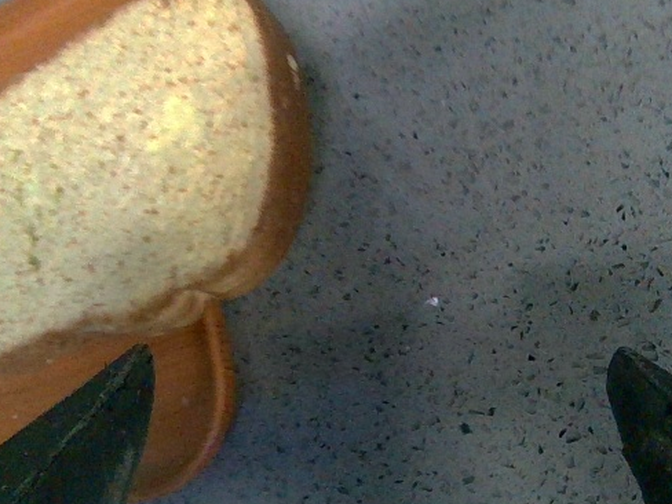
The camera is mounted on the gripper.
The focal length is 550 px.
Prompt: distance camera the point at (211, 468)
Response: 17.6cm

Prompt: If I'm looking through this camera, how far away is the point at (327, 120)?
Response: 18.6cm

Prompt: When you look at this photo, can you tell me which of the two, the point at (296, 152) or the point at (354, 223), is positioned farther away from the camera that took it?
Response: the point at (354, 223)

Prompt: Not the pixel distance, the real one: how far is the point at (534, 119) from the point at (327, 120)?
Response: 6.7cm

Prompt: Depth of the point at (534, 119) from the viewer?
Response: 16.0cm

